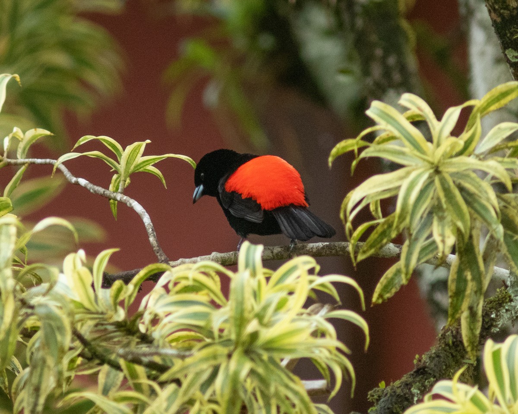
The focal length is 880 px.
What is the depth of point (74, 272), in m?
0.637
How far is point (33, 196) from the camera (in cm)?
118.2
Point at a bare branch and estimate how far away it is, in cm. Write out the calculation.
Location: (286, 254)
Opposite edges: (106, 276), (504, 269)
Size in the image = √((504 - 106)² + (276 - 269)²) = 398 px
Actual size ≈ 35.1 cm
Depth = focal length · actual size / size in the image = 880 · 35.1 / 398 = 77.6 cm
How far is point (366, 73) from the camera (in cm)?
114.8
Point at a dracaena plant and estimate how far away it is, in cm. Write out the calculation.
Location: (123, 162)
Opposite edges: (60, 157), (194, 167)
Size in the image = √((194 - 60)² + (167 - 157)²) = 134 px
Actual size ≈ 12.1 cm
Depth = focal length · actual size / size in the image = 880 · 12.1 / 134 = 79.5 cm
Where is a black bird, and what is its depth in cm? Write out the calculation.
Location: (258, 195)
Opposite edges: (197, 163), (332, 235)
Size in the image = √((332 - 197)² + (235 - 163)²) = 153 px
Actual size ≈ 16.5 cm
Depth = focal length · actual size / size in the image = 880 · 16.5 / 153 = 94.9 cm
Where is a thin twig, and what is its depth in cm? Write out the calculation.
Location: (105, 194)
Opposite edges: (4, 157), (167, 258)
Size in the image = √((167 - 4)² + (258 - 157)²) = 192 px
Actual size ≈ 16.7 cm
Depth = focal length · actual size / size in the image = 880 · 16.7 / 192 = 76.5 cm
